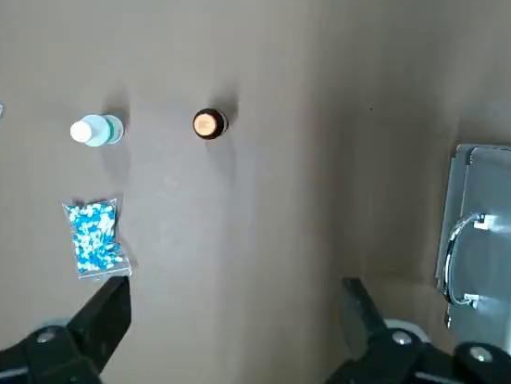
After trading the spots of the white bottle at x=95, y=131 and the curved chrome handle, which way would the curved chrome handle have moved in the picture, right or left?
Left.

Suppose the blue-speckled pill packet at x=100, y=256 is moved to where the curved chrome handle now sits. Which way does it go in the image, left or right?
Right.

If objects in the photo were listed from top to bottom, which of the white bottle at x=95, y=131 or the curved chrome handle would come later?
The curved chrome handle.

If a banner gradually covered the image from the top down, which of the white bottle at x=95, y=131 or the curved chrome handle would be hidden first?
The white bottle.

If an editor dragged the two together until they overlapped, respecting occlusion by depth, which of the curved chrome handle or the blue-speckled pill packet at x=100, y=256 would get covered?
The blue-speckled pill packet.

